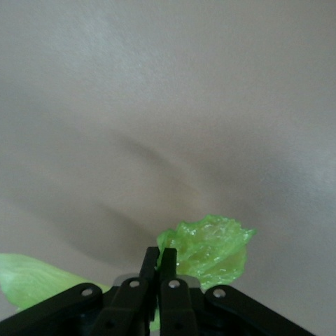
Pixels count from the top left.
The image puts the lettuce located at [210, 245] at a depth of 7 inches.
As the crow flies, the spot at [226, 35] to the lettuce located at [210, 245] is 7 inches.
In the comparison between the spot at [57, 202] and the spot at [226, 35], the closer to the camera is the spot at [226, 35].
